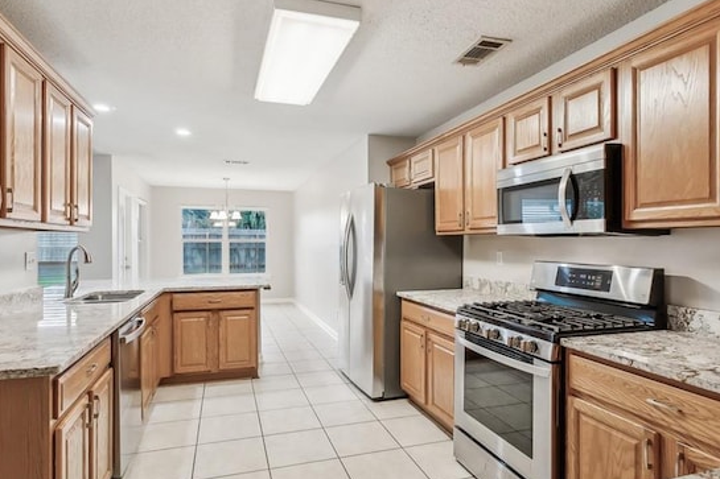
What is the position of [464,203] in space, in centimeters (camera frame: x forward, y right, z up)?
(323, 77, 27)

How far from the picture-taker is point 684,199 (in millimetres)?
1744

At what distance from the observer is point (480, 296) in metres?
3.29

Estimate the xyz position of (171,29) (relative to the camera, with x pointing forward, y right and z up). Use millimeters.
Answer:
(2204, -980, 1090)

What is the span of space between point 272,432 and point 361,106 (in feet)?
8.31

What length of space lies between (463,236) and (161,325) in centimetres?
272

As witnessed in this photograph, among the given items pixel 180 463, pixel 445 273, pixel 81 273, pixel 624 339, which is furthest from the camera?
pixel 81 273

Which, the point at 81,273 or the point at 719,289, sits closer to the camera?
the point at 719,289

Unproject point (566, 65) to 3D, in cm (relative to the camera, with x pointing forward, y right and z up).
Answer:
(266, 126, 107)

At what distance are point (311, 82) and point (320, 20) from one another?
679mm

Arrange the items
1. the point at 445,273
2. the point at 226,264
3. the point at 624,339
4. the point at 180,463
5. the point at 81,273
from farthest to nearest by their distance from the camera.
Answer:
the point at 226,264, the point at 81,273, the point at 445,273, the point at 180,463, the point at 624,339

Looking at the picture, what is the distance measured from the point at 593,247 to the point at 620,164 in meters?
0.64

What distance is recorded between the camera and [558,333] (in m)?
1.93

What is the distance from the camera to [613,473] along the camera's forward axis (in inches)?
66.9

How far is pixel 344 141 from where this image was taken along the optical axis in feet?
15.7

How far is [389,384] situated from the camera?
11.9 ft

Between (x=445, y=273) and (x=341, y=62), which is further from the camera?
(x=445, y=273)

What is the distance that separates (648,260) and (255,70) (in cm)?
248

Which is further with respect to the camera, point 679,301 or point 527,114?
point 527,114

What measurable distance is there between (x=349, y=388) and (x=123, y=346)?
6.84 ft

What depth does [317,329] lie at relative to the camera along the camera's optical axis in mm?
6478

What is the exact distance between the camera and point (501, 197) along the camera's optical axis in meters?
2.78

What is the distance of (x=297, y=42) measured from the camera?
220 centimetres
